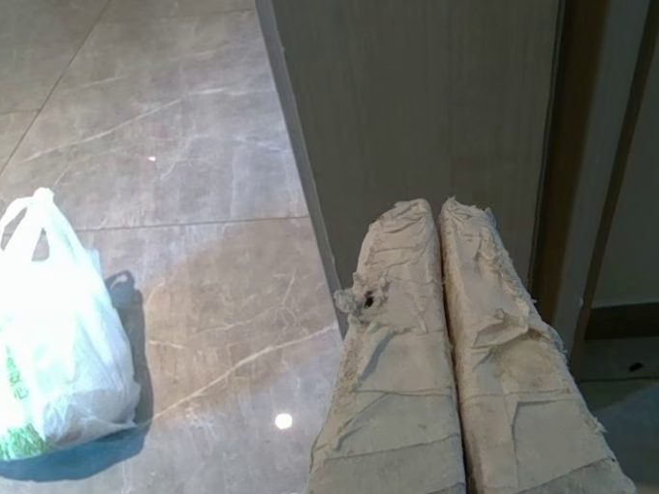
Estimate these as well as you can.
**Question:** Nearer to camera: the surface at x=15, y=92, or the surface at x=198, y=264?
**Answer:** surface at x=198, y=264

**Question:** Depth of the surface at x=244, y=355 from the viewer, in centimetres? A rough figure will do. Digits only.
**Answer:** 98

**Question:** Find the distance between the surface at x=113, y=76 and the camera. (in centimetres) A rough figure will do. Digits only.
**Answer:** 158

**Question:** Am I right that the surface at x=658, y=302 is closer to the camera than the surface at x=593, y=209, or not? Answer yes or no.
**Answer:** no

